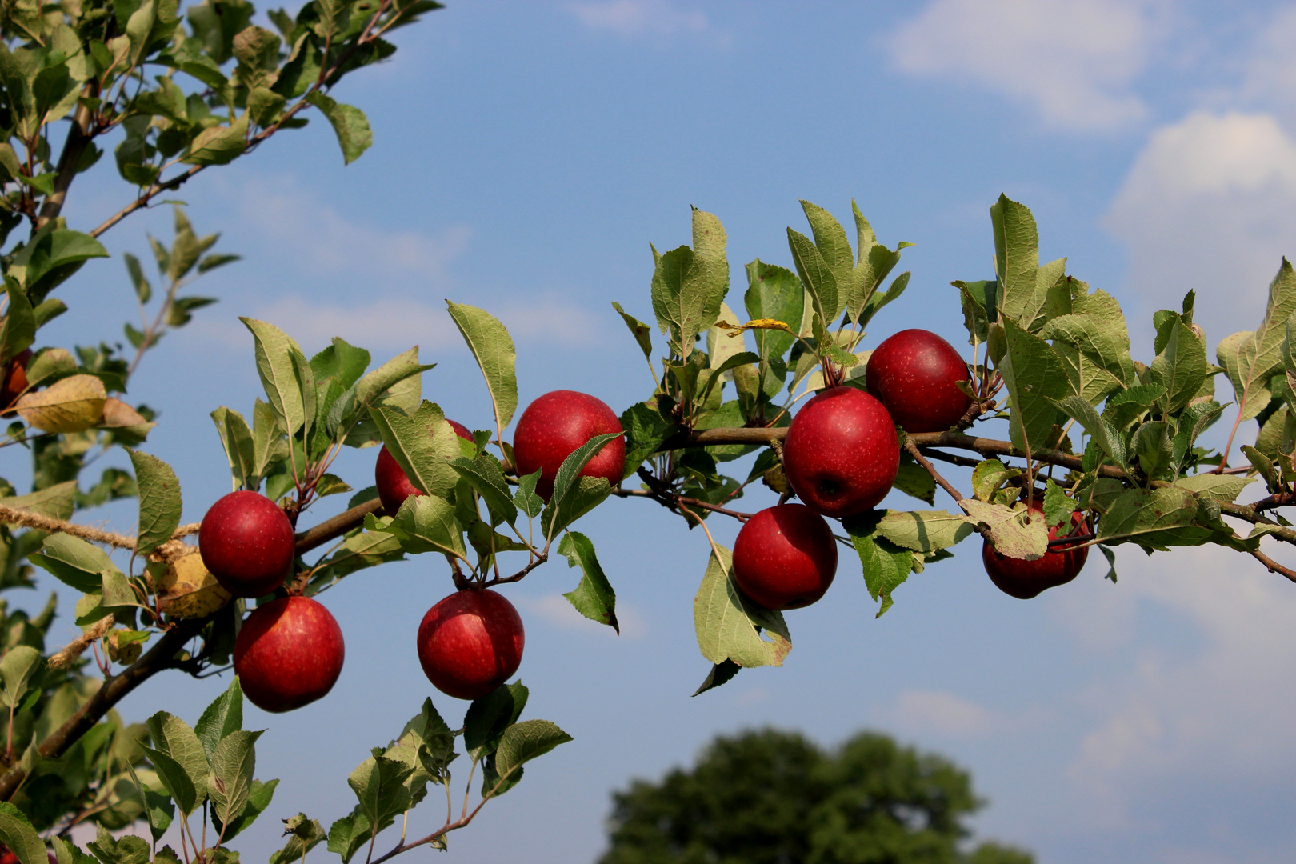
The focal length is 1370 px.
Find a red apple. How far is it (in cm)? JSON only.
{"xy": [842, 452], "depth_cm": 69.6}
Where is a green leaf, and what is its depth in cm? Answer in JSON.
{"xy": [691, 284], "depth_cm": 75.8}
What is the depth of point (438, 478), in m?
0.73
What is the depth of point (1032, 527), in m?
0.69
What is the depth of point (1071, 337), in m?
0.71
